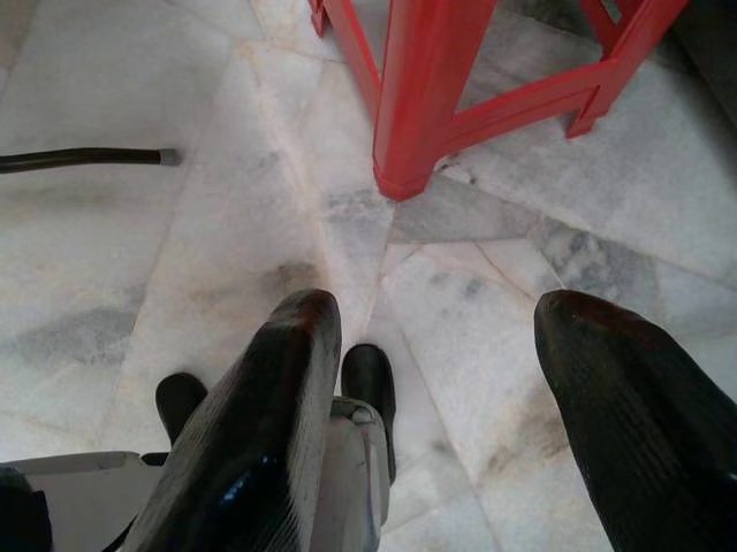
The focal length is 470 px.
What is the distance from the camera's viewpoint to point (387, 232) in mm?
689

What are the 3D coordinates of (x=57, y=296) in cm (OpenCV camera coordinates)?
(-46.3, 3.9, 68.0)

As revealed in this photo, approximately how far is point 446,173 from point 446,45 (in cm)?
32.8

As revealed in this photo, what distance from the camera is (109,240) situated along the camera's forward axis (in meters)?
0.69

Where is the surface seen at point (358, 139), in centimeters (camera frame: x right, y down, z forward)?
(-1.7, -20.1, 71.2)

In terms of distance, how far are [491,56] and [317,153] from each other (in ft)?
1.04

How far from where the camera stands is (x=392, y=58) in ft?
1.42

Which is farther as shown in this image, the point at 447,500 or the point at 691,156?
the point at 691,156

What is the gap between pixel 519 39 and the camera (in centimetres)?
73.4

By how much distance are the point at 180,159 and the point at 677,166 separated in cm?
76.6

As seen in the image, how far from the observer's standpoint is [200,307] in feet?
2.22

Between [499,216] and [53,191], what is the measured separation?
682mm

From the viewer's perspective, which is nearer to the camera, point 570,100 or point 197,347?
point 570,100

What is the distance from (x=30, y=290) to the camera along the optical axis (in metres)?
0.68

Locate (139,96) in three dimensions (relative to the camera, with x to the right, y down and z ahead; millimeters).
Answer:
(-366, -278, 733)

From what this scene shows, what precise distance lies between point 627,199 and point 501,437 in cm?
40.3

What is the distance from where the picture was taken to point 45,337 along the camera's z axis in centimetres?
67.0

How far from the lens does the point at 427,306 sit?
67.3 cm

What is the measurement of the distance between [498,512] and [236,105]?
2.344ft

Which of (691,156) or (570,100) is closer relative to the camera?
(570,100)

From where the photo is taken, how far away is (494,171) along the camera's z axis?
70.2 cm
